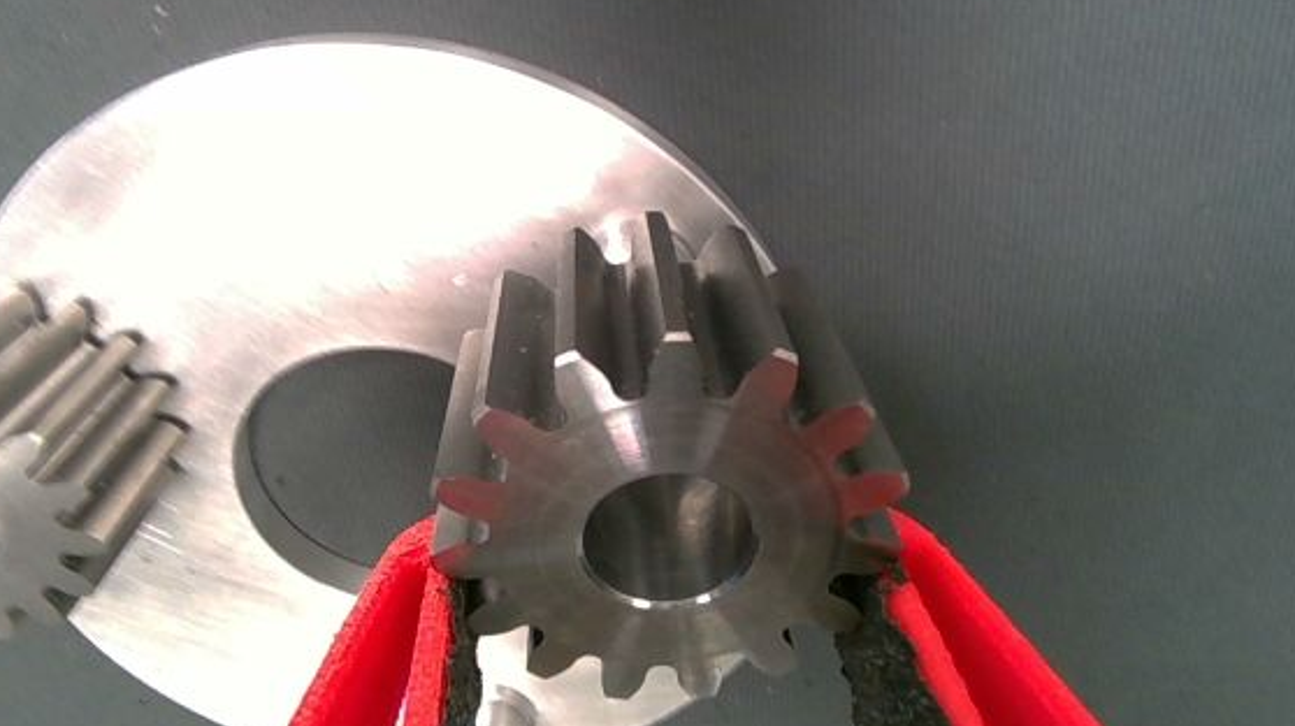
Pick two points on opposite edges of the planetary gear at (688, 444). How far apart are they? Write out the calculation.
Real size: about 4.0 cm
Edge pixels: (452, 574), (848, 358)
Size in the image = sqrt((848 - 452)^2 + (574 - 358)^2) = 451 px
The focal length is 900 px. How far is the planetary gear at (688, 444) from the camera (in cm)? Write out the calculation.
Distance from the camera = focal length * real size / size in the image = 900 * 4.0 / 451 = 8.0 cm
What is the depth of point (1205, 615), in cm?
15.8
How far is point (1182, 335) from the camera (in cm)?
13.4
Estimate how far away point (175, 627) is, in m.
0.16
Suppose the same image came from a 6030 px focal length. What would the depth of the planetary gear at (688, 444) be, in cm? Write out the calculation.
Distance from the camera = focal length * real size / size in the image = 6030 * 4.0 / 451 = 53.5 cm
